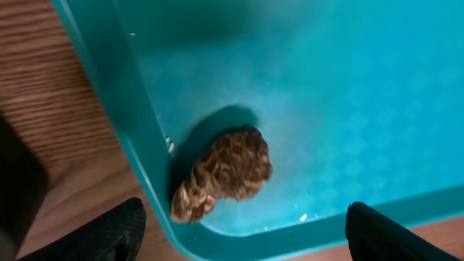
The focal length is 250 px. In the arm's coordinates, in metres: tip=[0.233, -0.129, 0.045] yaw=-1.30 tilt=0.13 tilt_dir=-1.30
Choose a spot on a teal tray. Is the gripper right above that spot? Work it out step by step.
Teal tray: pixel (346, 65)
Going straight down, the gripper lands at: (238, 173)
Error right in the image ≈ 0.061 m
Error up in the image ≈ 0.042 m
Image right, in the arm's axes = (cos(yaw), sin(yaw)) = (cos(-1.30), sin(-1.30)) = (0.267, -0.964)
Image up, in the arm's axes = (-sin(yaw), cos(yaw)) = (0.964, 0.267)
Move = error right × image right + error up × image up = 0.061 × (0.267, -0.964) + 0.042 × (0.964, 0.267) = (0.057, -0.048) m
New position = tip + move = (0.233, -0.129) + (0.057, -0.048) = (0.290, -0.177) m
Distance to move = √(0.057² + (-0.048)²) = 0.075 m
Lined up (within 0.02 m)? 0.075 ≥ 0.02, so no
